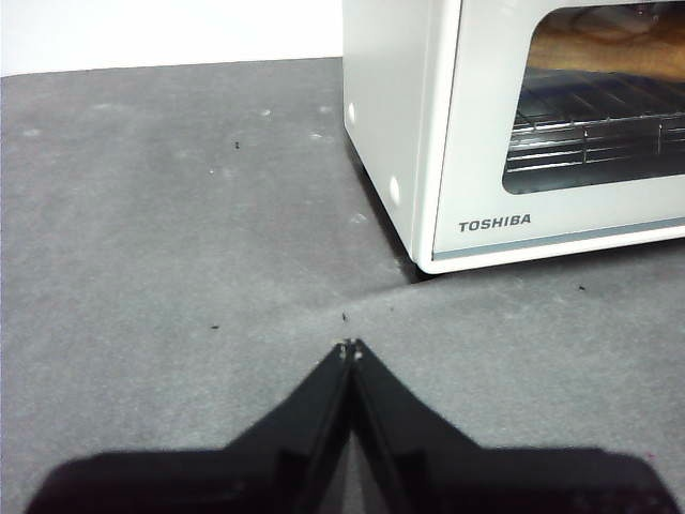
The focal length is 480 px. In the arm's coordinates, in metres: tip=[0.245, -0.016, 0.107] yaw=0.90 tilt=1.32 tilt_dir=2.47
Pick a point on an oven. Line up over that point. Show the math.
Oven: pixel (515, 125)
Going straight down, the gripper lands: below the picture
Gap right in the picture ≈ 0.081 m
Gap up in the picture ≈ 0.150 m
Picture right, in the arm's axes = (cos(yaw), sin(yaw)) = (cos(0.90), sin(0.90)) = (0.622, 0.783)
Picture up, in the arm's axes = (-sin(yaw), cos(yaw)) = (-0.783, 0.622)
Move = gap right · picture right + gap up · picture up = 0.081 · (0.622, 0.783) + 0.150 · (-0.783, 0.622) = (-0.067, 0.157) m
Goal = tip + move = (0.245, -0.016) + (-0.067, 0.157) = (0.178, 0.141) m
Length of the move = √((-0.067)² + 0.157²) = 0.171 m
Lined up to begin with (within 0.02 m)? 0.171 ≥ 0.02, so no
